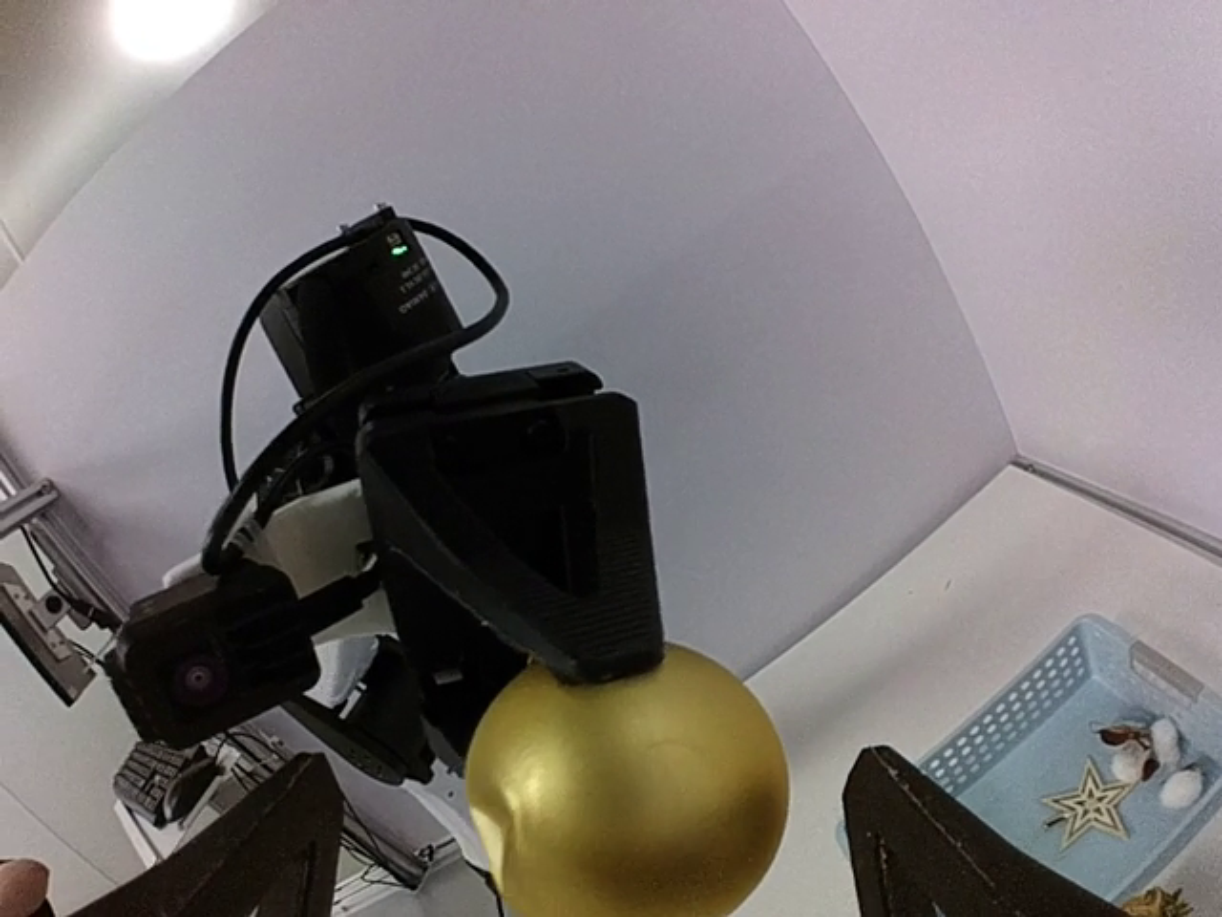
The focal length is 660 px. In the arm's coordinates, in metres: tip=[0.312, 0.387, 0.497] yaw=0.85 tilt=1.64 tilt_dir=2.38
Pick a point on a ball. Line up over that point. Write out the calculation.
Ball: pixel (631, 784)
Spot straight below the gripper: (593, 793)
Error right in the image ≈ 0.011 m
Error up in the image ≈ -0.008 m
Image right, in the arm's axes = (cos(yaw), sin(yaw)) = (cos(0.85), sin(0.85)) = (0.660, 0.751)
Image up, in the arm's axes = (-sin(yaw), cos(yaw)) = (-0.751, 0.660)
Move = error right * image right + error up * image up = 0.011 * (0.660, 0.751) + (-0.008) * (-0.751, 0.660) = (0.013, 0.003) m
New position = tip + move = (0.312, 0.387) + (0.013, 0.003) = (0.325, 0.390) m
Distance to move = sqrt(0.013^2 + 0.003^2) = 0.013 m
Lined up already (within 0.02 m)? 0.013 < 0.02, so yes
